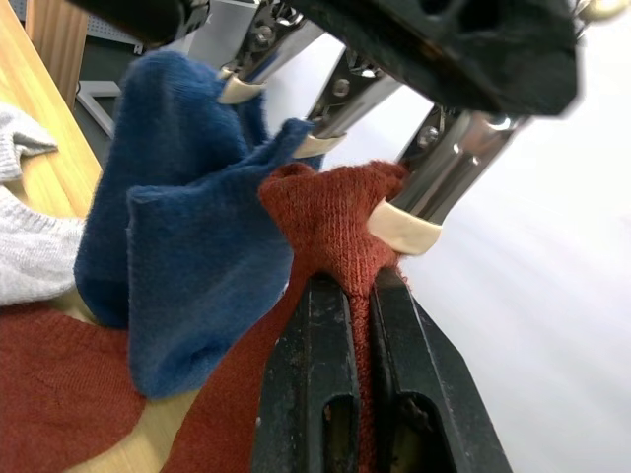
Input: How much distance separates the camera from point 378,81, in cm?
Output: Roughly 12.1 centimetres from the viewpoint.
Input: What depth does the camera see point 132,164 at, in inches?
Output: 5.7 inches or so.
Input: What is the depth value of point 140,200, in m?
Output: That's 0.127 metres.
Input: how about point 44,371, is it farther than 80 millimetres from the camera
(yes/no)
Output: Yes.
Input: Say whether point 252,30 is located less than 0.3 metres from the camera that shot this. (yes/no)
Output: Yes.
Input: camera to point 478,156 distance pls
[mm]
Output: I'd say 84 millimetres.
